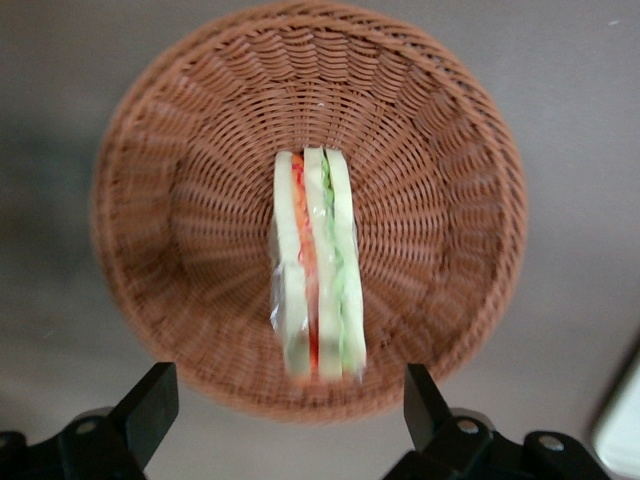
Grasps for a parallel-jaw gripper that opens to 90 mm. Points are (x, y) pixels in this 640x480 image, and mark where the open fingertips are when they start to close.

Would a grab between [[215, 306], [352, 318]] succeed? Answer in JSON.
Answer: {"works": false, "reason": "finger_hits_object"}

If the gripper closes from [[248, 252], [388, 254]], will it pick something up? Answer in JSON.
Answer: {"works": true}

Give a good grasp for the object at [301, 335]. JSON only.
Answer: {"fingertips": [[253, 260], [376, 251]]}

